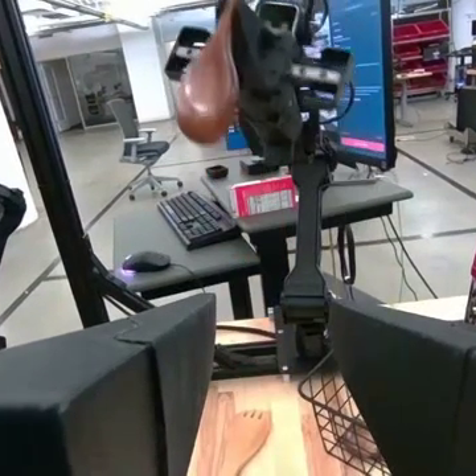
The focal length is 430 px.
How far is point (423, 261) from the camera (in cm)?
293.4
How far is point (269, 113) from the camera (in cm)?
43.2
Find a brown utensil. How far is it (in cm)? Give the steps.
Location: (249, 425)
Edge pixels: (224, 440), (262, 446)
Size in pixels = √((262 − 224)² + (446 − 440)²) = 38 px
Real size ≈ 5.8 cm
Distance = focal length × real size ÷ size in pixels = 430 × 5.8 ÷ 38 = 65.6 cm
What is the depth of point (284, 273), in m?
1.10
